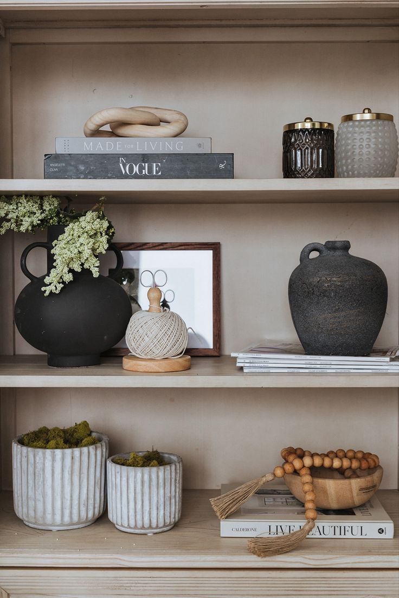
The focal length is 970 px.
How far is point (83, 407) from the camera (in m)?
1.883
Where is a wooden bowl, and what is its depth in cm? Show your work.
Location: (338, 488)
Endpoints: (289, 488), (379, 486)
Size in the image = √((379 - 289)² + (488 - 486)²) = 90 px
True size ≈ 15.3 cm
Depth = focal length × true size / size in the image = 970 × 15.3 / 90 = 164.9 cm
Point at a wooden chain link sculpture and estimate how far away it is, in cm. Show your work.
Location: (137, 122)
Endpoints: (84, 125), (187, 121)
Size in the image = √((187 - 84)² + (125 - 121)²) = 103 px
True size ≈ 17.8 cm
Depth = focal length × true size / size in the image = 970 × 17.8 / 103 = 167.6 cm
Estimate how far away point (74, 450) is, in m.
1.663
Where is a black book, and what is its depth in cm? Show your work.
Location: (139, 166)
Endpoints: (44, 166), (232, 166)
Size in the image = 232 - 44 = 188 px
True size ≈ 31.8 cm
Depth = focal length × true size / size in the image = 970 × 31.8 / 188 = 164.1 cm
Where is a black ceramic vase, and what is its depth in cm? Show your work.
Location: (71, 312)
Endpoints: (21, 269), (115, 343)
Size in the image = √((115 - 21)² + (343 - 269)²) = 120 px
True size ≈ 20.5 cm
Depth = focal length × true size / size in the image = 970 × 20.5 / 120 = 165.7 cm
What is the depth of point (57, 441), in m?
1.678
